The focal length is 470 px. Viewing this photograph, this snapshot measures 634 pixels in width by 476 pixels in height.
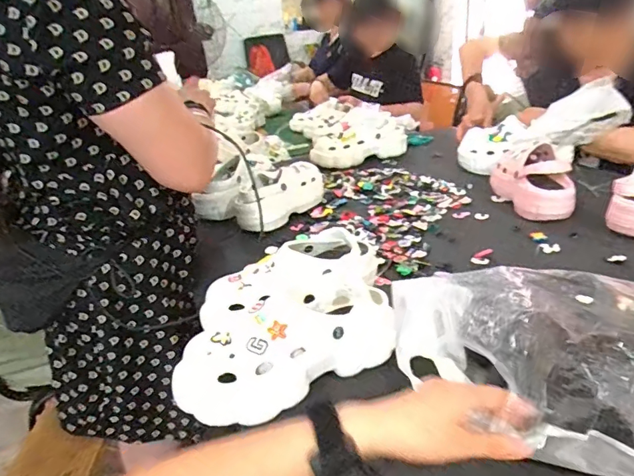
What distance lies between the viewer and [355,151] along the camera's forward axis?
1.282m

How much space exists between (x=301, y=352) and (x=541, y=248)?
503mm

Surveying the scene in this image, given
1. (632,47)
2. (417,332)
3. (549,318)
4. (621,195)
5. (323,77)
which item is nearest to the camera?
(549,318)

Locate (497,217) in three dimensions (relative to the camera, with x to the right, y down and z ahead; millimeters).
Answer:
(361, -41, 941)

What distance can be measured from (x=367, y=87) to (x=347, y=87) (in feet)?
0.704

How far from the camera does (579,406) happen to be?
40.2 centimetres

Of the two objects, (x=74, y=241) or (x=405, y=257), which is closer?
(x=74, y=241)

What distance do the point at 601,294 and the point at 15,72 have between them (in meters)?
0.715

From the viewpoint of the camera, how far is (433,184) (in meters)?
1.091

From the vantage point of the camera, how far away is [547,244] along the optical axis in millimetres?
816

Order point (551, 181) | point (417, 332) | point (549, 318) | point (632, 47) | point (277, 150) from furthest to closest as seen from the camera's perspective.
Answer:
1. point (277, 150)
2. point (632, 47)
3. point (551, 181)
4. point (417, 332)
5. point (549, 318)

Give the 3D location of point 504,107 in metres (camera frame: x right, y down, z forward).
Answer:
(0.529, -0.369, 1.326)

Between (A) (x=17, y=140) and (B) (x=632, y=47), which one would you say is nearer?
(A) (x=17, y=140)

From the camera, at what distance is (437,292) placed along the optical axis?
23.66 inches

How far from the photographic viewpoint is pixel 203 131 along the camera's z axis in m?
0.679

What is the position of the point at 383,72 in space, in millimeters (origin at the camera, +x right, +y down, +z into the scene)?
(294, -728, 2067)

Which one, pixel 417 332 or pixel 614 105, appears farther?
pixel 614 105

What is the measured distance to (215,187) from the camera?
1.036m

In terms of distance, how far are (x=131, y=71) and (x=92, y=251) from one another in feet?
0.952

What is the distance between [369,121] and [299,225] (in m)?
0.469

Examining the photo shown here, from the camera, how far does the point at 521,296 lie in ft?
1.605

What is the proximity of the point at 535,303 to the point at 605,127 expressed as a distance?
77.0cm

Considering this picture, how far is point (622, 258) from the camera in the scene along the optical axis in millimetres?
746
